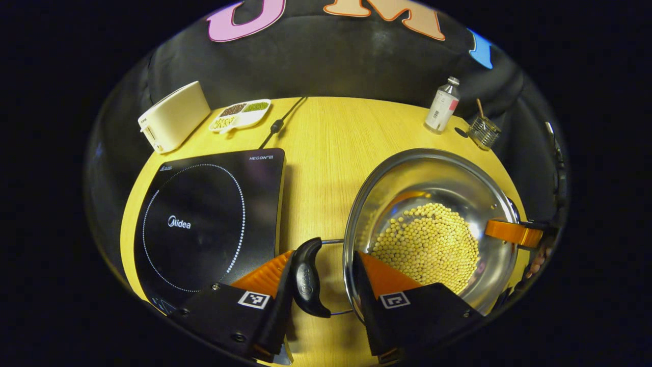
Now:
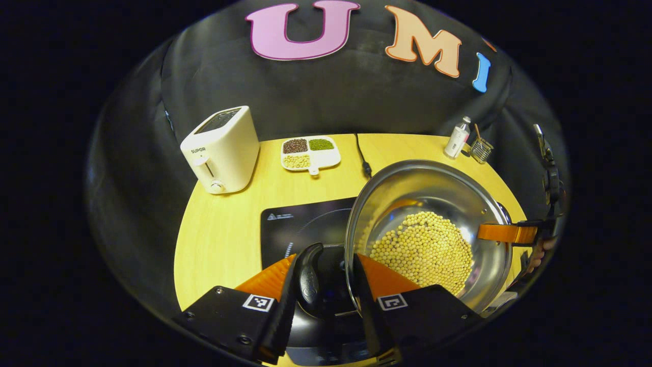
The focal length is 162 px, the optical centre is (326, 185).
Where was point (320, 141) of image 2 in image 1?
[259, 104]
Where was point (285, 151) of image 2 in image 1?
[221, 114]
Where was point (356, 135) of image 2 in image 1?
[304, 98]
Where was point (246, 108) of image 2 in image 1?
[195, 83]
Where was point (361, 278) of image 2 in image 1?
on the gripper
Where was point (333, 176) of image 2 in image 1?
[245, 135]
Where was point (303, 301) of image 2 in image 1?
on the gripper
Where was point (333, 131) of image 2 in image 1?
[283, 96]
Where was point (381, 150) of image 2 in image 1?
[323, 112]
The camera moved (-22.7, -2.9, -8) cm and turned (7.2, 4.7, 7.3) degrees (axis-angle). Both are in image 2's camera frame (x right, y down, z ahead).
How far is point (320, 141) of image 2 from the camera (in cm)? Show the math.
Match in image 1: (259, 104)
Lens distortion: too large to triangulate
Depth ≈ 45.3 cm
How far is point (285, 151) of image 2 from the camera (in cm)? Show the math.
Match in image 1: (221, 114)
Lens distortion: too large to triangulate
Depth ≈ 41.3 cm
